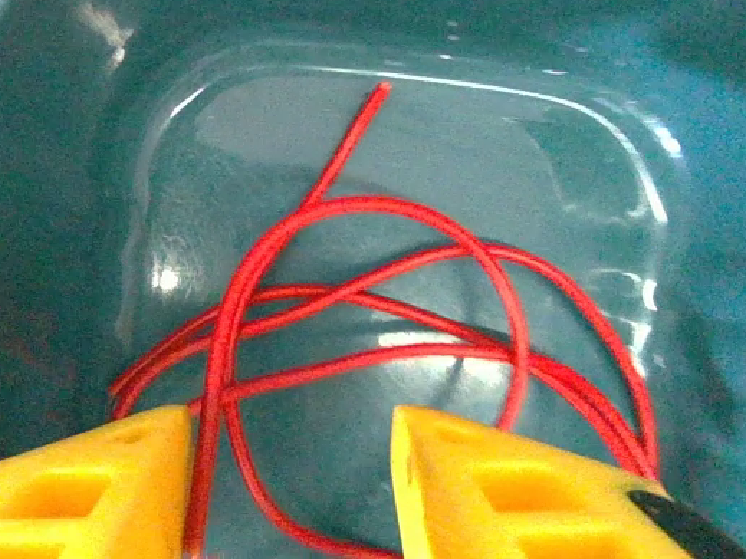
With respect to the gripper tips, the lateral displacement of the teal bin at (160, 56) is 3 cm left.
Moving straight along its axis, the tool tip reaches the level of the teal bin after 5 cm.
Relative to where the jaws point in the wrist view, the teal bin is 5 cm up.
